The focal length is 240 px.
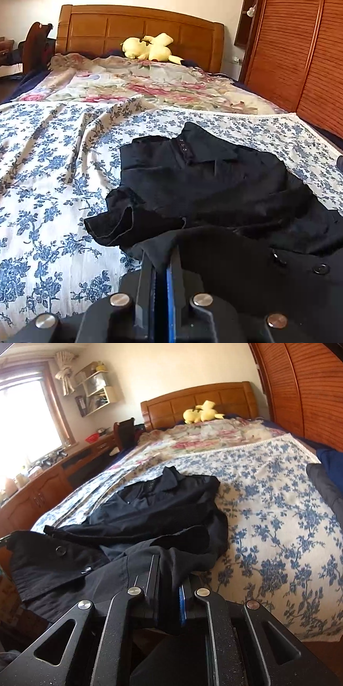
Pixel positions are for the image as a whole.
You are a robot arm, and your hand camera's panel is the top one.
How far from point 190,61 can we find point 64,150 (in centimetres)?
160.9

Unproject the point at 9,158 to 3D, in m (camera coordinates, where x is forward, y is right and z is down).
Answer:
(0.444, -0.357, -0.036)

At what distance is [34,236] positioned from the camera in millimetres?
284

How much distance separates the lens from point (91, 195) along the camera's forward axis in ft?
1.350

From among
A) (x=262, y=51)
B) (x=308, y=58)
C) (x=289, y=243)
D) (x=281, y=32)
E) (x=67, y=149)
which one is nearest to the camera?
(x=289, y=243)

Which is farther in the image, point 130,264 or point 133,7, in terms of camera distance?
point 133,7

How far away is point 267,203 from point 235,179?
0.104m

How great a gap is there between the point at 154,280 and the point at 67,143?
0.534 metres

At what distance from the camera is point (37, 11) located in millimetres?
1492

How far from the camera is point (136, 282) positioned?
87mm

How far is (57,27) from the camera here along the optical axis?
158.6 cm

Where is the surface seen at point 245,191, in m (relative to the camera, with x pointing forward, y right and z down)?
(0.448, 0.144, 0.037)

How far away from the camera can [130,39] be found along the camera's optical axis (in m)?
1.670

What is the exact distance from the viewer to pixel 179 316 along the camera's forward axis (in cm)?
6.6

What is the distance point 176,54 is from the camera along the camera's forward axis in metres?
1.928

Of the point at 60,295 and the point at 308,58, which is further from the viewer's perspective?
the point at 308,58

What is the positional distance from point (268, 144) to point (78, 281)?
2.488 feet
